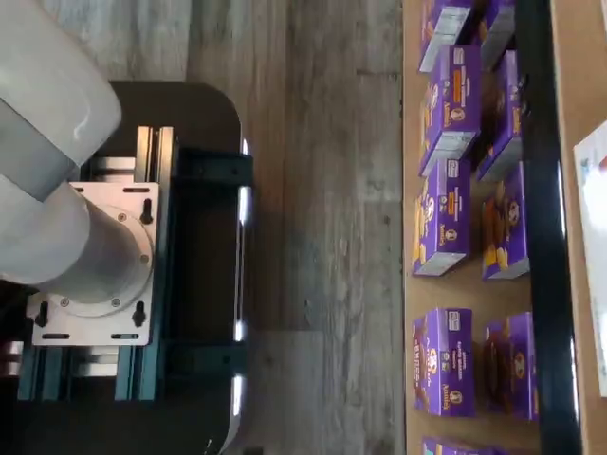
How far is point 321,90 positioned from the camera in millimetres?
1153

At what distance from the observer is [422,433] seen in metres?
0.922

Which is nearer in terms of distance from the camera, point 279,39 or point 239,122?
point 239,122

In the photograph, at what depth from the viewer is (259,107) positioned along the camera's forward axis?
1.145 m

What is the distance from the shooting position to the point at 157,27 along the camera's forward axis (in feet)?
3.921

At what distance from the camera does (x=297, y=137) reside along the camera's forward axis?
1.127 m

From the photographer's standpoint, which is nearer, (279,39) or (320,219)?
(320,219)

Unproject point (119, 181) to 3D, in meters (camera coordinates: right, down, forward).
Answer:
(-0.243, -0.071, 0.728)

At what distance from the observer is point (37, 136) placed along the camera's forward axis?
0.384 m

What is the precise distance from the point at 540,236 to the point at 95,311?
1.537ft

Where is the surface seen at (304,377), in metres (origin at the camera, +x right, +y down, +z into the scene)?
(-0.012, 0.247, 1.012)

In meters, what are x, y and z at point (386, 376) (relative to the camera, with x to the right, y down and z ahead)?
(0.132, 0.245, 1.010)

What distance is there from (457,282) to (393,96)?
0.407 metres

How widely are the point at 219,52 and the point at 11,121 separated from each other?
86.7cm

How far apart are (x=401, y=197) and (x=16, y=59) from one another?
81.6 centimetres

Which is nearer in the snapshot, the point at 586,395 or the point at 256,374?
the point at 586,395

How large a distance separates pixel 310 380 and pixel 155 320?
434mm

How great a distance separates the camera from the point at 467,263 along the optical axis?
983mm

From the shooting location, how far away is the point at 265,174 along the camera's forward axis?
1.109 metres

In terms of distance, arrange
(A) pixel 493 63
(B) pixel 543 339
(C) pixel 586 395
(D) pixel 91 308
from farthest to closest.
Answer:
(A) pixel 493 63
(D) pixel 91 308
(B) pixel 543 339
(C) pixel 586 395

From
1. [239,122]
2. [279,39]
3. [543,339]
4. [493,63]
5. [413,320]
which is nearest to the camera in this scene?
[543,339]

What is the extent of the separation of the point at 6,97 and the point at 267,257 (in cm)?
72.8

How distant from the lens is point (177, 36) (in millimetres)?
1189
